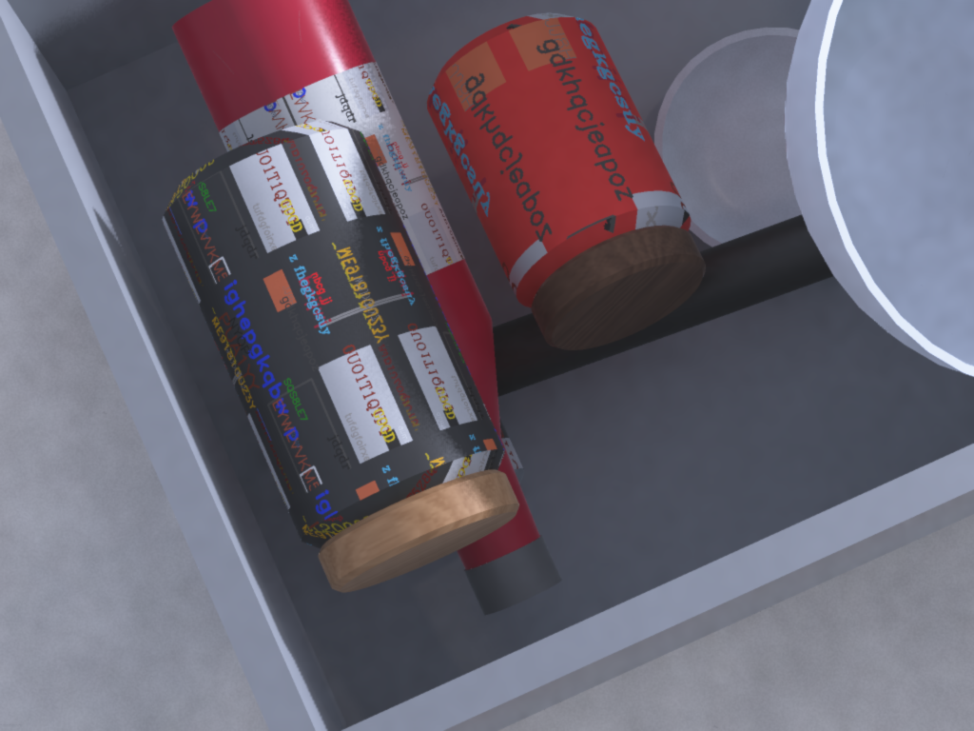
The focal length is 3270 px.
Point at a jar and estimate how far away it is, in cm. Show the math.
Location: (340, 353)
Edge pixels: (248, 142), (431, 560)
Apparent size = sqrt((431 - 248)^2 + (560 - 142)^2) = 456 px
Actual size: about 14.8 cm
Distance from the camera = focal length * actual size / apparent size = 3270 * 14.8 / 456 = 106.1 cm
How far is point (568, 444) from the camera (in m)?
1.219
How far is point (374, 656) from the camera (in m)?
1.209
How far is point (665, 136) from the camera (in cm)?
121.6
